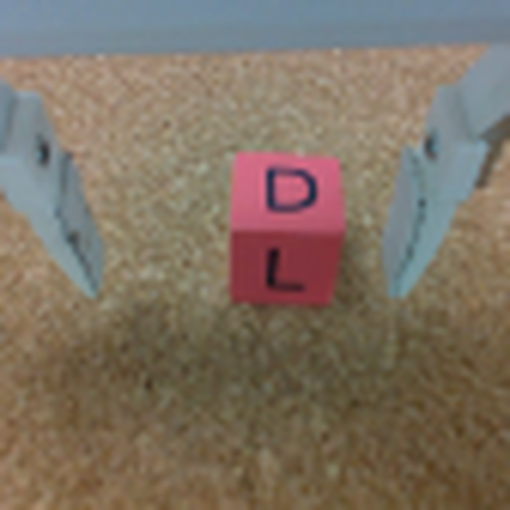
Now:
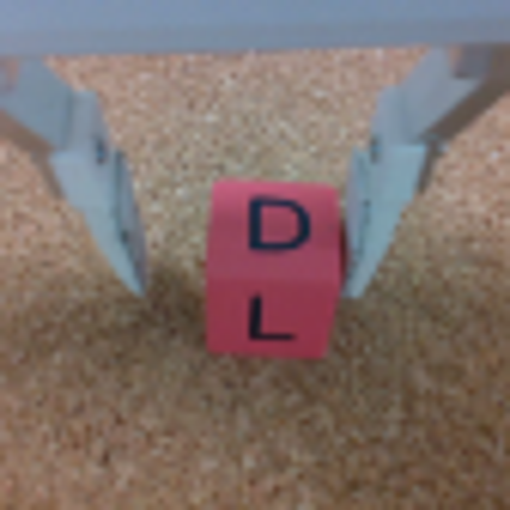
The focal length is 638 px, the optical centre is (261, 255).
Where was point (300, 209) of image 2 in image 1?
[309, 177]
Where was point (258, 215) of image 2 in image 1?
[273, 183]
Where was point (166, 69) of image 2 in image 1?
[185, 61]
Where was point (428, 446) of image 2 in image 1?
[417, 374]
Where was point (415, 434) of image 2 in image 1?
[408, 365]
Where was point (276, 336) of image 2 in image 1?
[289, 285]
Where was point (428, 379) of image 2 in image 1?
[418, 321]
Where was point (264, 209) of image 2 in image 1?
[278, 178]
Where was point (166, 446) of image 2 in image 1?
[199, 375]
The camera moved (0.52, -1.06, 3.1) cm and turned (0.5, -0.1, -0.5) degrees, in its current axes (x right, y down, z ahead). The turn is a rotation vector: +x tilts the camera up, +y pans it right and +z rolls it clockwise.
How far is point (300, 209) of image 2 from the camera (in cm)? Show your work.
Match in image 1: (309, 177)
Lens distortion: small
Without the rotation = (309, 177) rotated by (-0.5, 0.1, 0.5) degrees = (311, 183)
Shift in y = 183 − 209 = -26 px
Pixels from centre = 183 − 255 = -72 px
Depth = (focal length × move down − pixels from centre × move ahead) ÷ shift = (638 × (-1.06) − (-72) × 3.1) ÷ (-26) = (-676.28 − (-223.2)) ÷ (-26) = -453.08 ÷ (-26) = 17.4 cm
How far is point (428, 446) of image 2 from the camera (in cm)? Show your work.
Match in image 1: (417, 374)
Lens distortion: small
Without the rotation = (417, 374) rotated by (-0.5, 0.1, 0.5) degrees = (417, 381)
Shift in y = 381 − 446 = -65 px
Pixels from centre = 381 − 255 = 126 px
Depth = (focal length × move down − pixels from centre × move ahead) ÷ shift = (638 × (-1.06) − 126 × 3.1) ÷ (-65) = (-676.28 − 390.6) ÷ (-65) = -1066.88 ÷ (-65) = 16.4 cm
